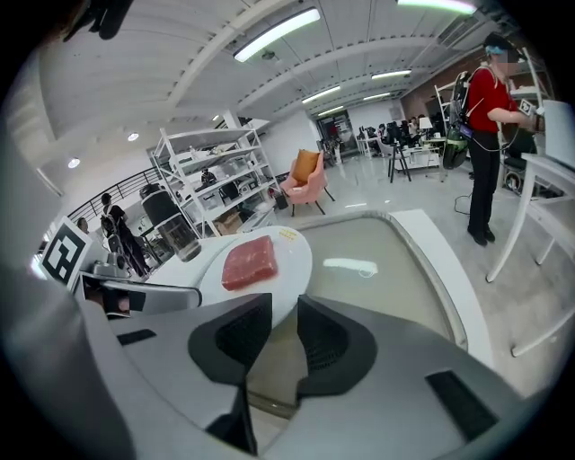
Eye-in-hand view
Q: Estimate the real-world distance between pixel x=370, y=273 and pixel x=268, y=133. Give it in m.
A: 6.525
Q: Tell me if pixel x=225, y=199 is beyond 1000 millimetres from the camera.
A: Yes
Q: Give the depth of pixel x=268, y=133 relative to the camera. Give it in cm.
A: 511.3
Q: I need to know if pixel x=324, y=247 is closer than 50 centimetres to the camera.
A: Yes
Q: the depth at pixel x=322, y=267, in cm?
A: 16.5
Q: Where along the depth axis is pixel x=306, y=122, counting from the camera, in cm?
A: 448.0
